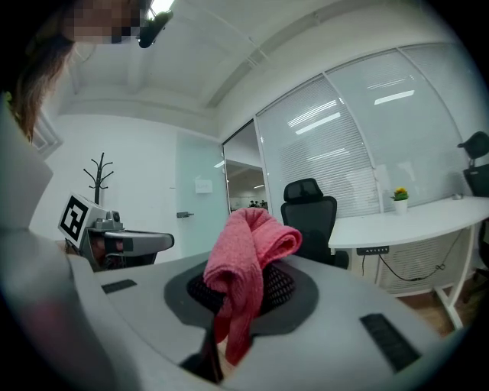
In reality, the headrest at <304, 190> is 8 inches wide.
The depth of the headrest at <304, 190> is 38 inches.
